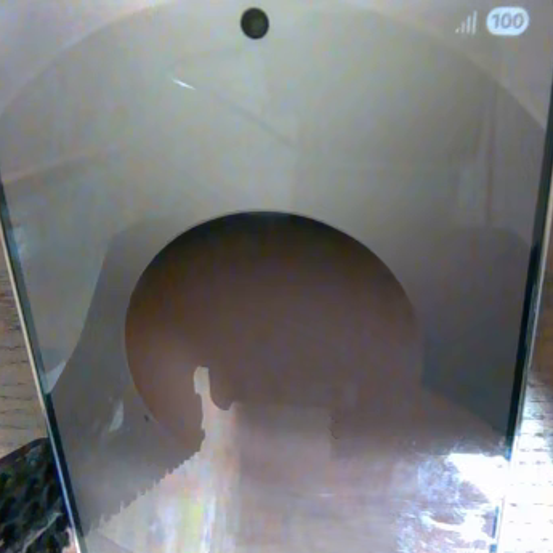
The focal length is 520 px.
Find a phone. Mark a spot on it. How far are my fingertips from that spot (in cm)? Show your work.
Where the fingertips would meet: at (336, 473), depth: about 9.5 cm
Phone: at (271, 161), depth: about 6.8 cm
Forward = object depth - fingertip depth = 6.8 - 9.5 = -2.7 cm
Right of the fingertips: about -0.8 cm
Down from the fingertips: about -5.0 cm
Total distance = sqrt(forward^2 + right^2 + down^2) = sqrt((-2.7)^2 + (-0.8)^2 + (-5.0)^2) = 5.7 cm
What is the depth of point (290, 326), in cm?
7.7
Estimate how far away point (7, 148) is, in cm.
6.8
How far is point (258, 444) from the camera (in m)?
0.09
